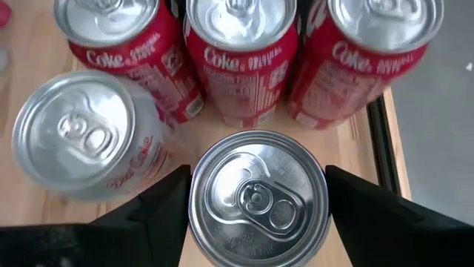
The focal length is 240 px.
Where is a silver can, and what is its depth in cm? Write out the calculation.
Pixel: (89, 130)
Opposite edges: (86, 71), (93, 199)
Apparent span = √((93 − 86)² + (199 − 71)²) = 128 px
True span ≈ 5.8 cm
Depth = focal length × true span / apparent span = 240 × 5.8 / 128 = 10.9 cm
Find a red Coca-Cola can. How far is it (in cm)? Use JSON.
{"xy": [369, 35], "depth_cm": 11.0}
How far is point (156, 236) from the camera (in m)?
0.065
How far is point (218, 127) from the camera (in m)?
0.229
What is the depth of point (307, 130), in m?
0.222
